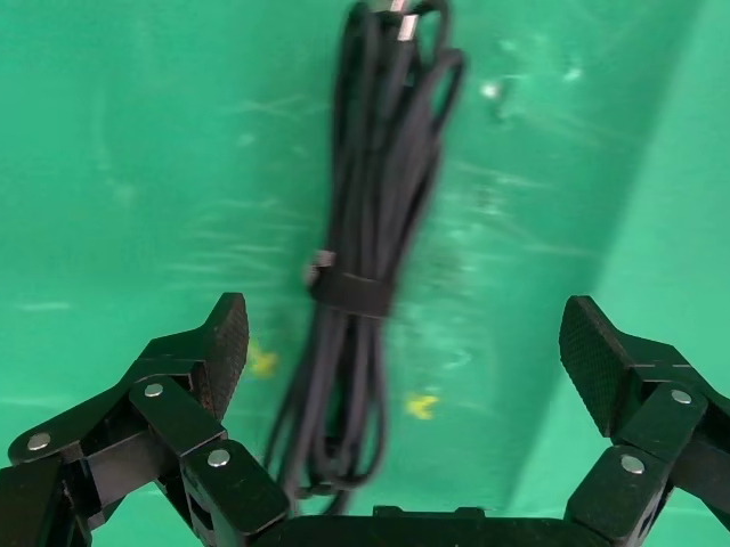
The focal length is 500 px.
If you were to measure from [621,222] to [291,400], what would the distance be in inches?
5.44

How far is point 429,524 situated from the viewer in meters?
0.071

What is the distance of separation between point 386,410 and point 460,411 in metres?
0.032

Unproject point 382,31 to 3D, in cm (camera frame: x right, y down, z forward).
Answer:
(0.6, -7.5, 15.3)

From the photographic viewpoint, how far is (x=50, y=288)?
192 mm

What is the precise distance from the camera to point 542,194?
0.176 m

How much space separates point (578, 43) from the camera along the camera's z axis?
16.5 cm

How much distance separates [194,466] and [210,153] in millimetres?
124

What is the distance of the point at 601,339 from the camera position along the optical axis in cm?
12.9

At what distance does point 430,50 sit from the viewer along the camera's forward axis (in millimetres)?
161

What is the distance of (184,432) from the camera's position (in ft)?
0.306

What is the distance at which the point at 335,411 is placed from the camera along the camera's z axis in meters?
0.183

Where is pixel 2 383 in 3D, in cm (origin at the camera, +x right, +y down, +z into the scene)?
(-14.6, 4.4, 20.2)

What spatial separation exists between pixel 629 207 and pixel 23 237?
8.81 inches

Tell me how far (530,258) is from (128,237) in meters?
0.150

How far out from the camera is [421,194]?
16.8 centimetres

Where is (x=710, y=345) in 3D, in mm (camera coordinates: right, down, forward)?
(131, 28, 184)

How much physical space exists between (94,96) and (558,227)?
0.172m
